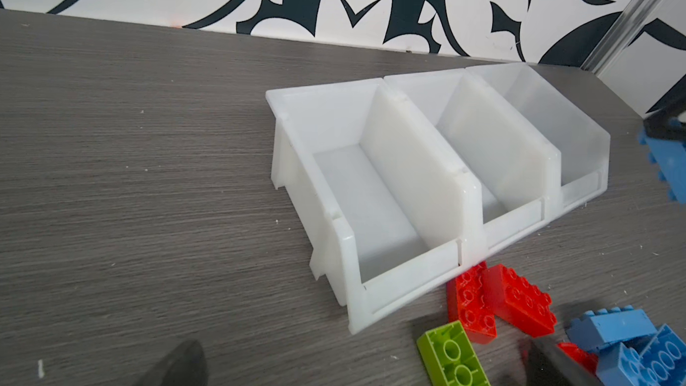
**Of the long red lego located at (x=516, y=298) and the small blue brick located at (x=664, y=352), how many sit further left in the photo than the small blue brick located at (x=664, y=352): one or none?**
One.

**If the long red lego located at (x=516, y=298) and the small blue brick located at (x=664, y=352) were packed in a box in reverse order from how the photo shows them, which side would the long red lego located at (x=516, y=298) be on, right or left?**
Right.

